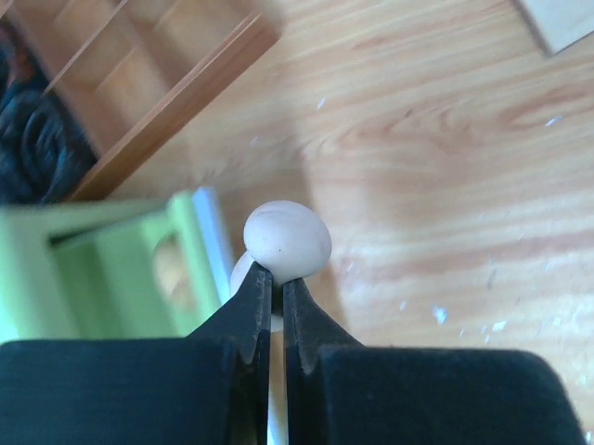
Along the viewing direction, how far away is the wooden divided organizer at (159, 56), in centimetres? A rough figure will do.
approx. 33 centimetres
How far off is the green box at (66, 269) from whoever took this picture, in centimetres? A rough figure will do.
approx. 26 centimetres
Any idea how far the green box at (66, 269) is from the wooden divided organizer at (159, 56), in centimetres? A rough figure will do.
approx. 19 centimetres
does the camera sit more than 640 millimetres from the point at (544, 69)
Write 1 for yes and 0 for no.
0
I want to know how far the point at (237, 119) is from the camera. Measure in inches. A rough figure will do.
approx. 14 inches
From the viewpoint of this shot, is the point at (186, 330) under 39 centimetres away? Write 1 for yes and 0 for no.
1
